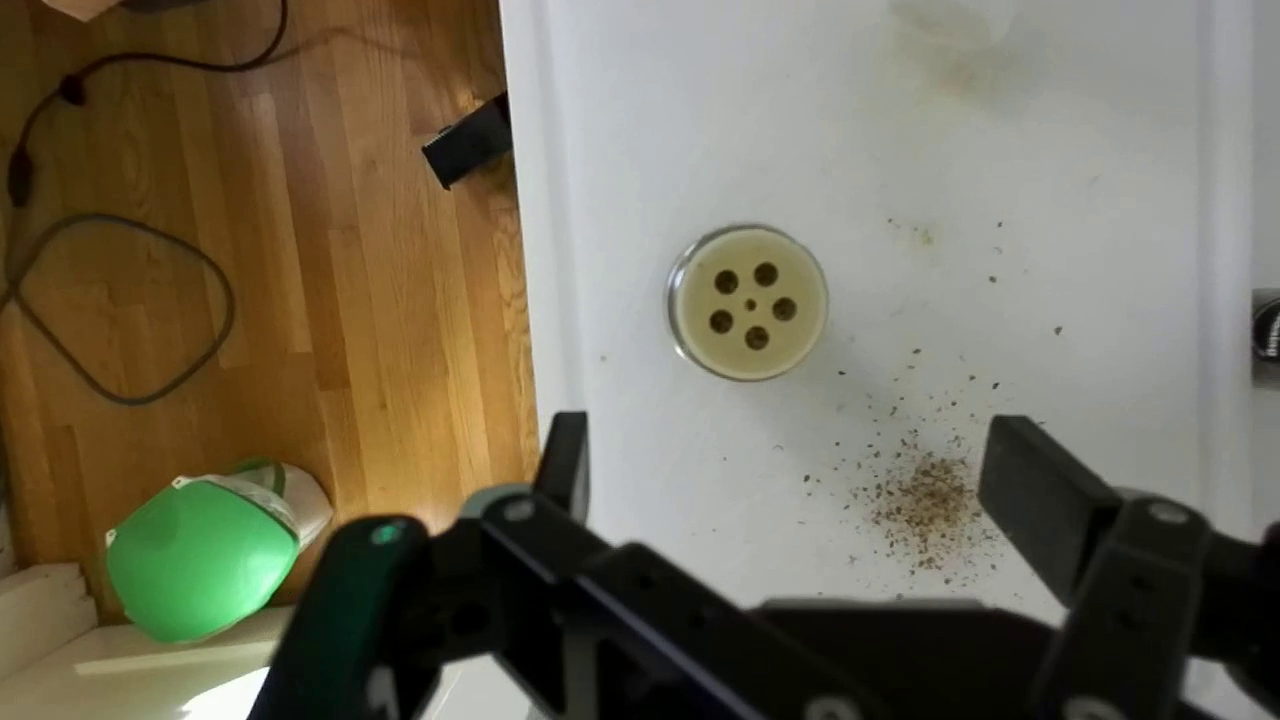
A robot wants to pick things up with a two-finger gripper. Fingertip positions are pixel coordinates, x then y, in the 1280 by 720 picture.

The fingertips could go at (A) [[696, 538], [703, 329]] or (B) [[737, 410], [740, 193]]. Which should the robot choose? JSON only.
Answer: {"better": "B", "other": "finger_hits_object"}

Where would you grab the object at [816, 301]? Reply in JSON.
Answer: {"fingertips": [[718, 400], [768, 201]]}

